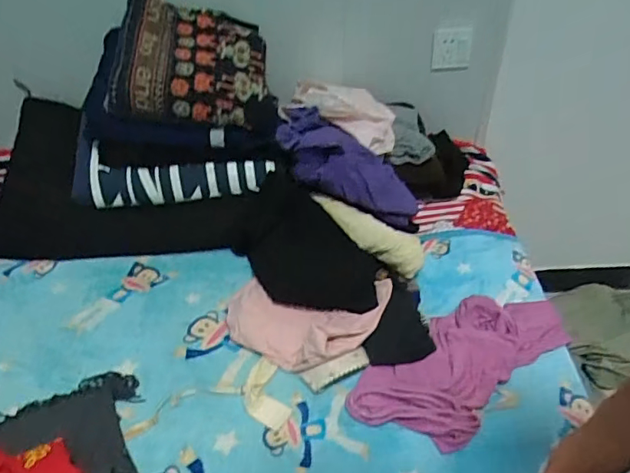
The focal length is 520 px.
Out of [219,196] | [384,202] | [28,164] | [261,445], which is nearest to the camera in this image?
[261,445]

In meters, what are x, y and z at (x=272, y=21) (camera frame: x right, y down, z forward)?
(-0.085, -0.431, 1.040)

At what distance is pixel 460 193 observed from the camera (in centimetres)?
116.5

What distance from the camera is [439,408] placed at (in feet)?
2.592

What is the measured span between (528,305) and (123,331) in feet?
2.460

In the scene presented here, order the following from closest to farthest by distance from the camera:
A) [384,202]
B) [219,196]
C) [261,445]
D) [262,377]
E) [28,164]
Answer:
[261,445]
[262,377]
[384,202]
[219,196]
[28,164]

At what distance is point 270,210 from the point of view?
103.3cm

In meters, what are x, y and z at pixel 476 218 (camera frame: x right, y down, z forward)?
(0.358, -0.040, 1.137)

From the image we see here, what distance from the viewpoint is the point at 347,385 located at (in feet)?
2.762

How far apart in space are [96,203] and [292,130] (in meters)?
0.419

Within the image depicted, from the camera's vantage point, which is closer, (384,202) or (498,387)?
(498,387)

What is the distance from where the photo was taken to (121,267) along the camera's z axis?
3.481ft

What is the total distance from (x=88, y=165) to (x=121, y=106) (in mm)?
150

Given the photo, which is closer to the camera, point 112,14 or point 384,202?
point 384,202

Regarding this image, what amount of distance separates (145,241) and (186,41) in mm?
528

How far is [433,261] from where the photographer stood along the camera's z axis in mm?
1039

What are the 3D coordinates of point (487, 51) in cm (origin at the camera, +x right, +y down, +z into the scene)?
(41.4, -44.2, 122.5)

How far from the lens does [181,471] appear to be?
2.491 ft

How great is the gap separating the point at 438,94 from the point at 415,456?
832 millimetres

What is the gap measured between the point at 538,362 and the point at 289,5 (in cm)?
77.1

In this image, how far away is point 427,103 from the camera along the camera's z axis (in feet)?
4.057

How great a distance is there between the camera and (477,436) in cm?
76.8

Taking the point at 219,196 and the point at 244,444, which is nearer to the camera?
the point at 244,444
